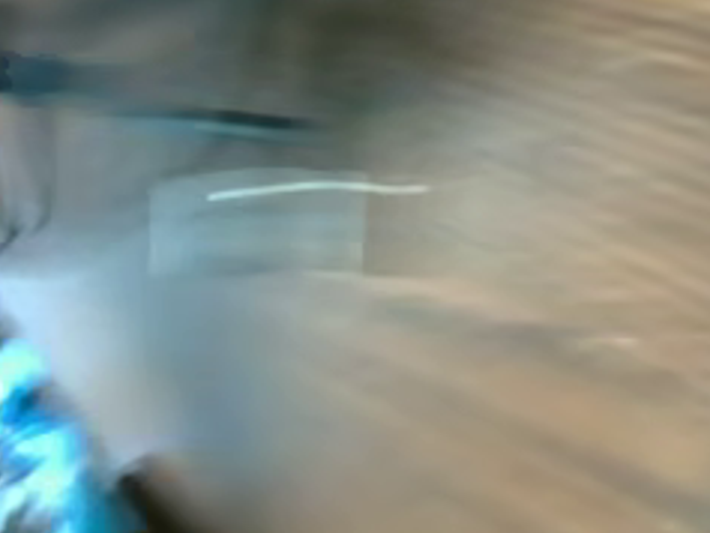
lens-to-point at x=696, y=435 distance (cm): 11.6
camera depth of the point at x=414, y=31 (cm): 14.2
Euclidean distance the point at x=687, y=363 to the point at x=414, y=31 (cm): 6.2
